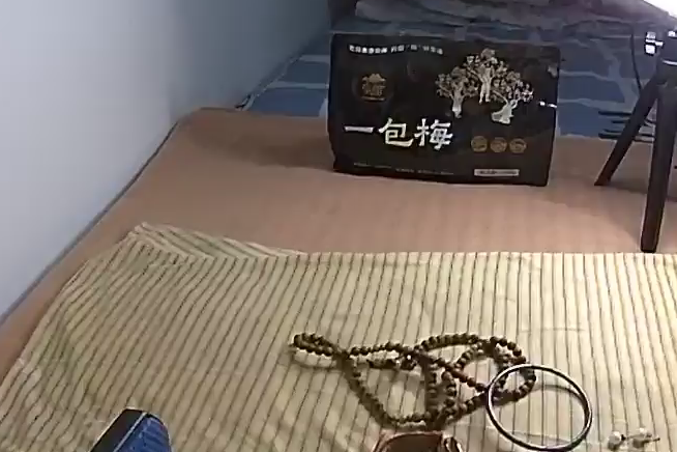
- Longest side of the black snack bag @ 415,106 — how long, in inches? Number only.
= 9.1
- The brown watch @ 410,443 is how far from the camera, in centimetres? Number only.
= 36.6
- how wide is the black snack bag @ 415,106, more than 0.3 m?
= No.
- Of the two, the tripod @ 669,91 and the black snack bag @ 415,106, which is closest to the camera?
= tripod
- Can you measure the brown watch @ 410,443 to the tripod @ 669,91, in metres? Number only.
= 0.394
